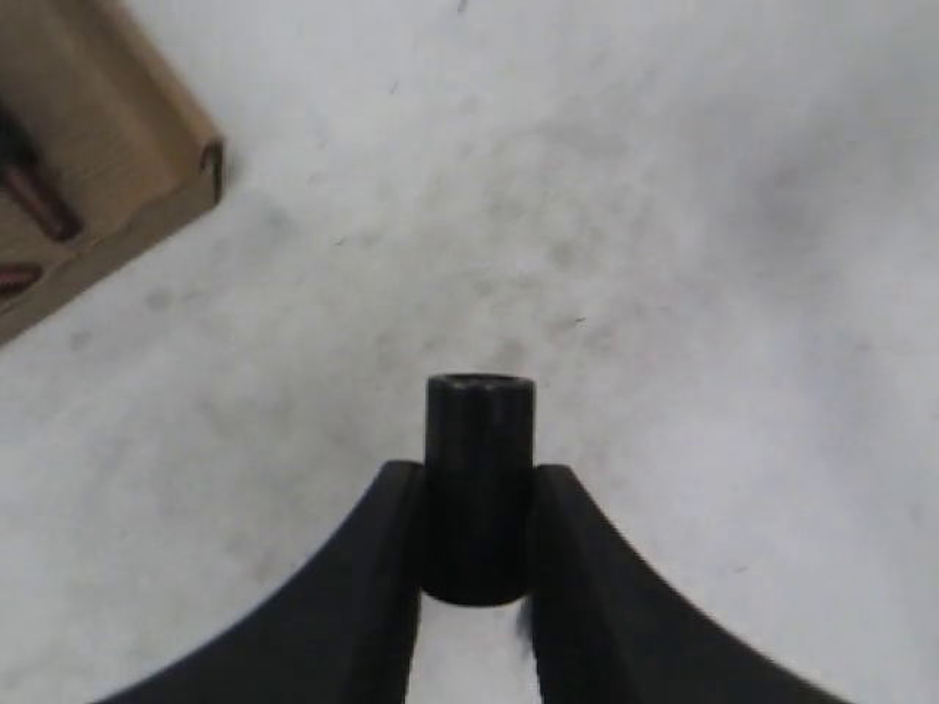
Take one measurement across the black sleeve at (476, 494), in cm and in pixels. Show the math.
Actual size ≈ 3.5 cm
Endpoints: (472, 606), (482, 375)
Size in pixels = √((482 − 472)² + (606 − 375)²) = 231 px
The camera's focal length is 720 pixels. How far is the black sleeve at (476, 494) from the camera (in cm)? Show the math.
Distance = focal length × actual size / size in pixels = 720 × 3.5 / 231 = 10.9 cm
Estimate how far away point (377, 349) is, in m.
0.278
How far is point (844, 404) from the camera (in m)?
0.327
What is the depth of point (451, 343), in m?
0.287
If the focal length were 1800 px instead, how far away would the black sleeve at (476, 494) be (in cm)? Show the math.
Distance = focal length × actual size / size in pixels = 1800 × 3.5 / 231 = 27.3 cm
